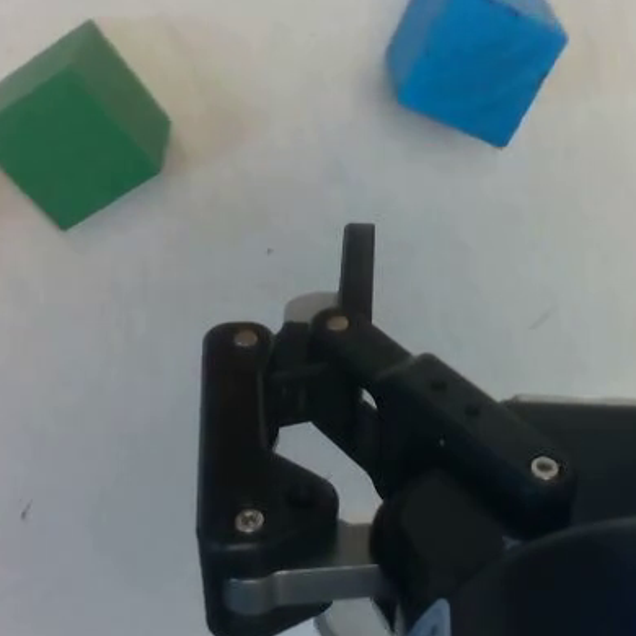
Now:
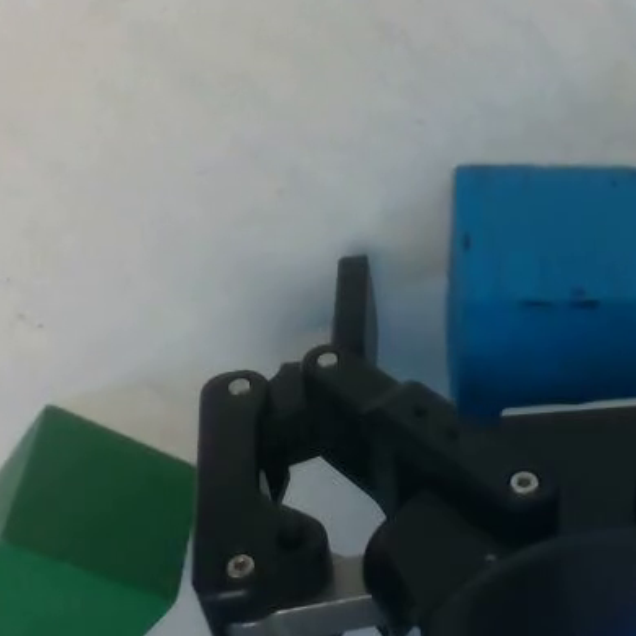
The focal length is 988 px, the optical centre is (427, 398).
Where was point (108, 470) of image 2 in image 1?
[122, 78]
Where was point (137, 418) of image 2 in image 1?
[146, 57]
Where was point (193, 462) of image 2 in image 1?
[167, 113]
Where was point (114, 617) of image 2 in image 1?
[107, 170]
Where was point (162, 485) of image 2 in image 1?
[150, 110]
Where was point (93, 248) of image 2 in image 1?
out of view
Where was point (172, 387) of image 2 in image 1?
[183, 39]
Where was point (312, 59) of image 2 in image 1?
out of view
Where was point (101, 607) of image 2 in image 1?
[104, 156]
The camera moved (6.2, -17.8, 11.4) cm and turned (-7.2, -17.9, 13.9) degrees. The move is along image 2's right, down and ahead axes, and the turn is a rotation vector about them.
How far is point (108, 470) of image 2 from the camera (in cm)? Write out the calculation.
In image 1: (122, 78)
Lens distortion: small
Corrected for the turn = (122, 78) rotated by (7.2, 17.9, -13.9) degrees = (350, 4)
Parallax in y = 4 - 470 = -466 px
Pixels from centre = 4 - 398 = -394 px
Depth = (focal length · move down - pixels from centre · move ahead) / parallax = (988 · (-17.8) - (-394) · 11.4) / (-466) = (-17586.4 - (-4491.6)) / (-466) = -13094.8 / (-466) = 28.1 cm
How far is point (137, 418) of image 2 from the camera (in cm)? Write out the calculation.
In image 1: (146, 57)
Lens distortion: small
Corrected for the turn = (146, 57) rotated by (7.2, 17.9, -13.9) degrees = (366, -25)
Parallax in y = -25 - 418 = -443 px
Pixels from centre = -25 - 398 = -423 px
Depth = (focal length · move down - pixels from centre · move ahead) / parallax = (988 · (-17.8) - (-423) · 11.4) / (-443) = (-17586.4 - (-4822.2)) / (-443) = -12764.2 / (-443) = 28.8 cm
